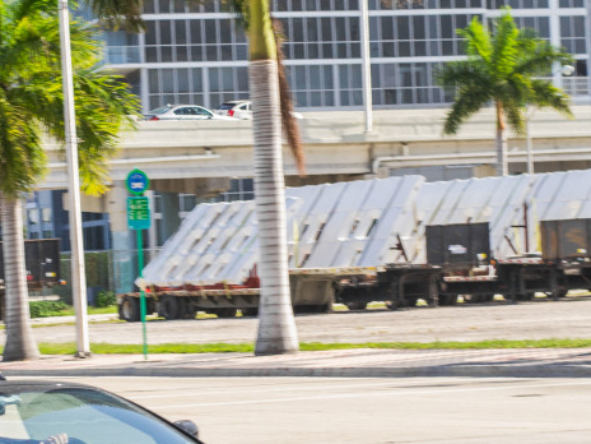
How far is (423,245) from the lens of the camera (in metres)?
54.1

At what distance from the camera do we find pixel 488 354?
29.8 metres

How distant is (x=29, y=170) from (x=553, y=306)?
1665 cm

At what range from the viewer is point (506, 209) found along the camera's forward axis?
5511 centimetres

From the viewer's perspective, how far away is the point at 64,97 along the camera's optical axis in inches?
1520

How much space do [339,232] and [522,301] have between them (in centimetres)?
579

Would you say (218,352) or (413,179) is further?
(413,179)

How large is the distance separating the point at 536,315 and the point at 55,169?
37056 mm

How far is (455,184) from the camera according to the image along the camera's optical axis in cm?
5586

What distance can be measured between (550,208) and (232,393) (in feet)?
101

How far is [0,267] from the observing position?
6598cm

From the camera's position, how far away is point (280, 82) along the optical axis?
35.7 m

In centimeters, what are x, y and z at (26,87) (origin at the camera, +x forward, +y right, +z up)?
(3969, -573, 286)

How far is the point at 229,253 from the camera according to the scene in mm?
56285

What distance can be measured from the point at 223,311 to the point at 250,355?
880 inches

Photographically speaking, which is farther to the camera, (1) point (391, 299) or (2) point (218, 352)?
(1) point (391, 299)

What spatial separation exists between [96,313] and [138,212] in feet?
110

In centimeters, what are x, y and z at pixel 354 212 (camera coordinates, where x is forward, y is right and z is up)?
(5435, 171, 27)

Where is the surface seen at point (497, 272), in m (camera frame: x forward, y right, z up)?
(54.63, 5.85, -1.47)

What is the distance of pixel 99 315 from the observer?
65.9 metres
